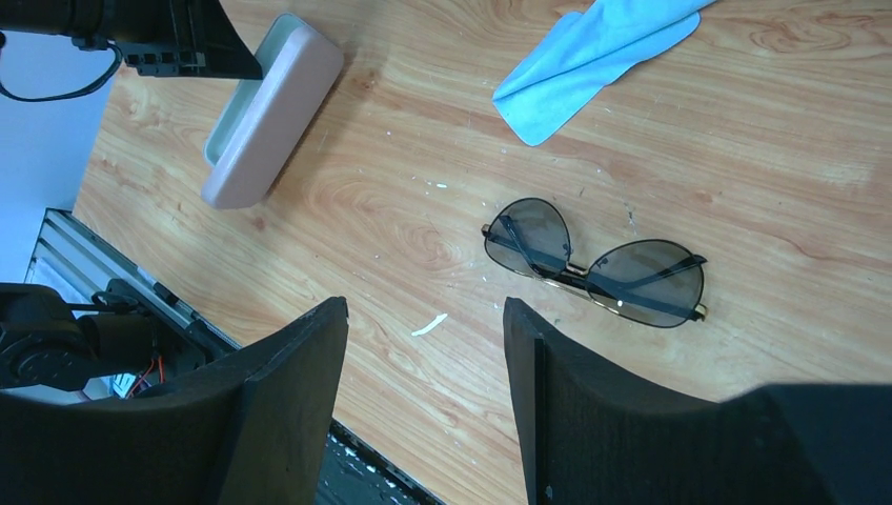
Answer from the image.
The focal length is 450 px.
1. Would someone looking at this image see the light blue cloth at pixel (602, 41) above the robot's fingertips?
Yes.
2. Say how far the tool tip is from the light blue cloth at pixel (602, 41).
9.5 in.
